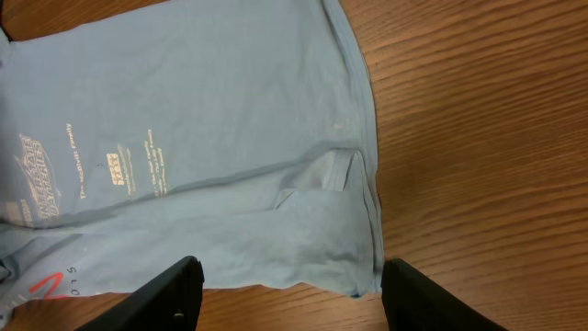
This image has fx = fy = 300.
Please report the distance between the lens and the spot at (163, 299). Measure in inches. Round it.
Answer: 3 inches
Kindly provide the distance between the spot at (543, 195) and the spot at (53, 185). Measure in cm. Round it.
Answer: 57 centimetres
